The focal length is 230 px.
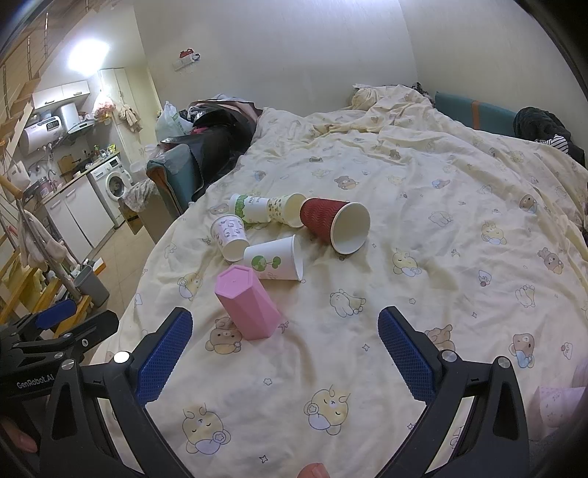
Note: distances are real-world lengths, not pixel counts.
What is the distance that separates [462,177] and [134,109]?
3686 millimetres

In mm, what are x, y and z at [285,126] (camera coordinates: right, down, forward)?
(5, -624, 1083)

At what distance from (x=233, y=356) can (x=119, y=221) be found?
283.0cm

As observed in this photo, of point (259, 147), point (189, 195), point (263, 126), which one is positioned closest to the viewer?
point (189, 195)

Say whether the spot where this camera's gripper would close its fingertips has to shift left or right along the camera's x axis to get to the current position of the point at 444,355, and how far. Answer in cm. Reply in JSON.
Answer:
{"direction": "right", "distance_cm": 5.9}

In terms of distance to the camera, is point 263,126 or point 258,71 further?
point 258,71

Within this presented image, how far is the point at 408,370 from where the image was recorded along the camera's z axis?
72mm

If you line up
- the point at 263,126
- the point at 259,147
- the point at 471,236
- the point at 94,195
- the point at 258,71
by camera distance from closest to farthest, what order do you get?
the point at 471,236
the point at 259,147
the point at 263,126
the point at 258,71
the point at 94,195

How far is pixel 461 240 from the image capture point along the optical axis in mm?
307

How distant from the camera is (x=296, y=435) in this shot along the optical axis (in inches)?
6.63

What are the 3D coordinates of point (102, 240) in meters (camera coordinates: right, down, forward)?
(-2.124, -0.051, 2.007)

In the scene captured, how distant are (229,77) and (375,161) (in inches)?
53.47

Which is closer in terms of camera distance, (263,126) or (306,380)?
(306,380)

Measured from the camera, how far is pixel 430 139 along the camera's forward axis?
2.096 ft

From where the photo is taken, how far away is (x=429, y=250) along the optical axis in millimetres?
321

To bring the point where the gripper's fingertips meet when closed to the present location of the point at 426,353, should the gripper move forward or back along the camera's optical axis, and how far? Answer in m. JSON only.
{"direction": "back", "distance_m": 0.064}

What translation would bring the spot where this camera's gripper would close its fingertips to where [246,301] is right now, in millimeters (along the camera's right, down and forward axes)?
(-45, 28, 122)

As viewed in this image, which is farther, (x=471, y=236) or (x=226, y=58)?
(x=226, y=58)

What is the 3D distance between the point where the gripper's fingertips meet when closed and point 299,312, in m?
0.186

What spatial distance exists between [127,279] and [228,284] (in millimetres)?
1529

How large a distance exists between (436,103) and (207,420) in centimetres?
181.0

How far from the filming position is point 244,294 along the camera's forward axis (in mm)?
247

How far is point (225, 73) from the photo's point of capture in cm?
127.2

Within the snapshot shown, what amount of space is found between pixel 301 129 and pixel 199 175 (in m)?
0.654

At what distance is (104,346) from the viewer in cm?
28.0

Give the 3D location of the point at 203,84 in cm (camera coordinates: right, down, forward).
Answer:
(-61.7, -121.1, 131.1)

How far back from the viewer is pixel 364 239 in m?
0.378
